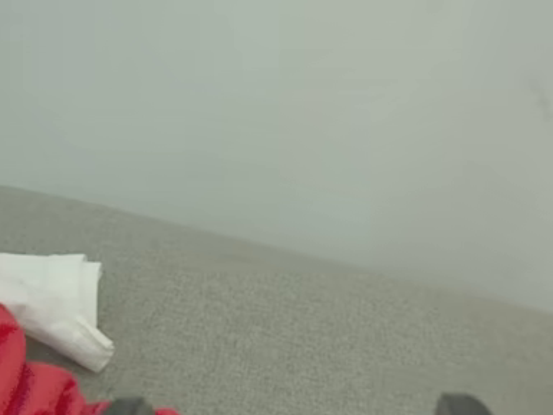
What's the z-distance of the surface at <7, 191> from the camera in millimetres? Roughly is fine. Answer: 441 millimetres.
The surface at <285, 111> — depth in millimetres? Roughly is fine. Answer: 577 millimetres.
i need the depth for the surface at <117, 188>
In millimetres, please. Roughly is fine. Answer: 619 millimetres.
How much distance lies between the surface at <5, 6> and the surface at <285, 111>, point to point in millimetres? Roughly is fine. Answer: 225 millimetres.
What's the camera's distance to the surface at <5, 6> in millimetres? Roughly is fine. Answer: 560 millimetres.
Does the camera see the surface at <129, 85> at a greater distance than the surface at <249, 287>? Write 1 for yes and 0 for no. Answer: 1
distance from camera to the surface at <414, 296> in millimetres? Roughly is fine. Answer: 398 millimetres.
